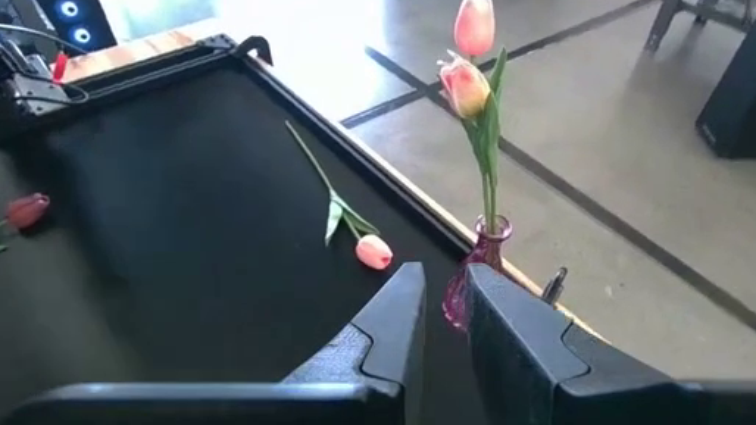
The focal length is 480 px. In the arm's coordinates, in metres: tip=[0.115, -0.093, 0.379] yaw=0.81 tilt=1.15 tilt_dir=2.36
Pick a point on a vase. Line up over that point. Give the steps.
Vase: pixel (486, 253)
Spot straight below the gripper: below the image
Offset right in the image: about 0.078 m
Offset up in the image: about 0.234 m
Image right, in the arm's axes = (cos(yaw), sin(yaw)) = (cos(0.81), sin(0.81)) = (0.689, 0.724)
Image up, in the arm's axes = (-sin(yaw), cos(yaw)) = (-0.724, 0.689)
Move = offset right * image right + offset up * image up = 0.078 * (0.689, 0.724) + 0.234 * (-0.724, 0.689) = (-0.116, 0.218) m
New position = tip + move = (0.115, -0.093) + (-0.116, 0.218) = (-0.001, 0.125) m
Length of the move = sqrt((-0.116)^2 + 0.218^2) = 0.247 m
Already lined up (within 0.02 m)? 0.247 >= 0.02, so no
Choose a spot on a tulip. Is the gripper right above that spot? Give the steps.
Tulip: pixel (475, 13)
Spot straight below the gripper: below the image
Offset right in the image: about 0.044 m
Offset up in the image: about 0.307 m
Image right, in the arm's axes = (cos(yaw), sin(yaw)) = (cos(0.81), sin(0.81)) = (0.689, 0.724)
Image up, in the arm's axes = (-sin(yaw), cos(yaw)) = (-0.724, 0.689)
Move = offset right * image right + offset up * image up = 0.044 * (0.689, 0.724) + 0.307 * (-0.724, 0.689) = (-0.192, 0.243) m
New position = tip + move = (0.115, -0.093) + (-0.192, 0.243) = (-0.077, 0.150) m
Length of the move = sqrt((-0.192)^2 + 0.243^2) = 0.310 m
Lined up (within 0.02 m)? 0.310 >= 0.02, so no
